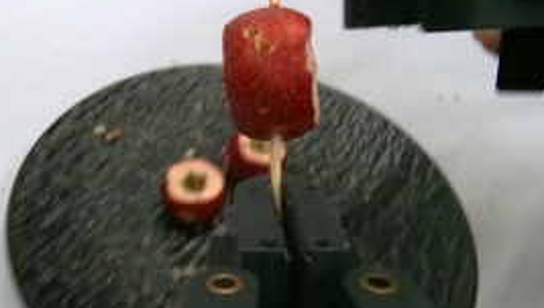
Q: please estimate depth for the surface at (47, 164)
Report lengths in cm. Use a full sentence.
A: Measured from the camera, the surface at (47, 164) is 19.6 centimeters away.
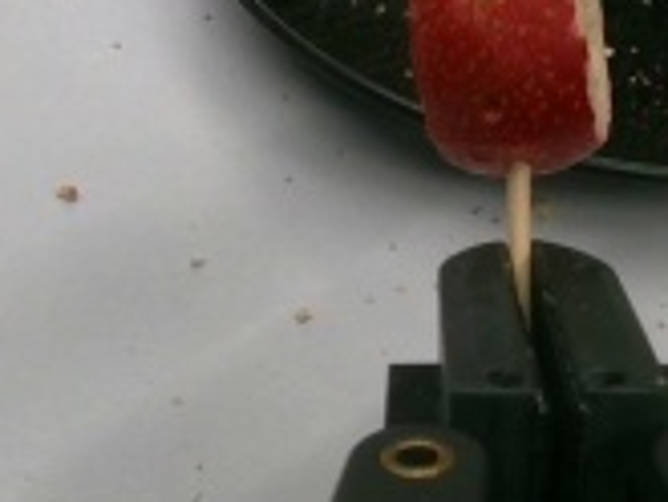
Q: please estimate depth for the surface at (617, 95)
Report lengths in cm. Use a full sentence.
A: Measured from the camera, the surface at (617, 95) is 19.2 centimeters away.
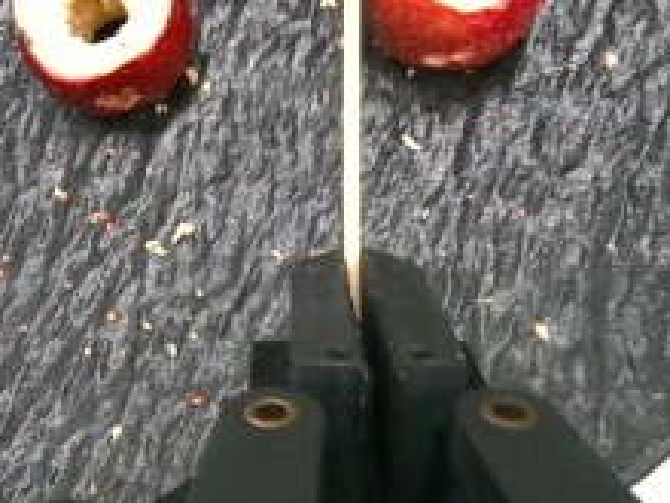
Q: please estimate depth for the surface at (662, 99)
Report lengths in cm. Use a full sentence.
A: Measured from the camera, the surface at (662, 99) is 12.1 centimeters away.
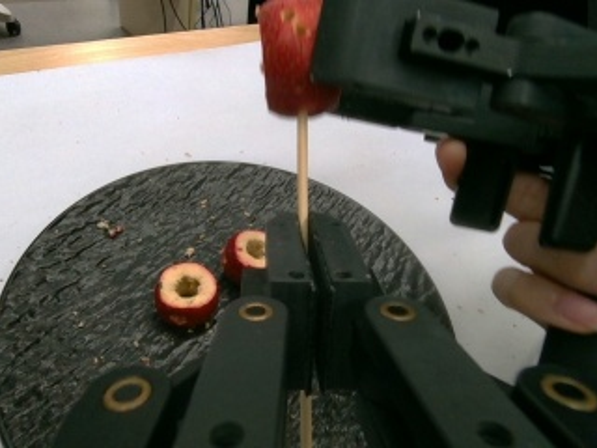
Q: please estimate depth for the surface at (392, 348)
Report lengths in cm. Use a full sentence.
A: Measured from the camera, the surface at (392, 348) is 6.3 centimeters away.
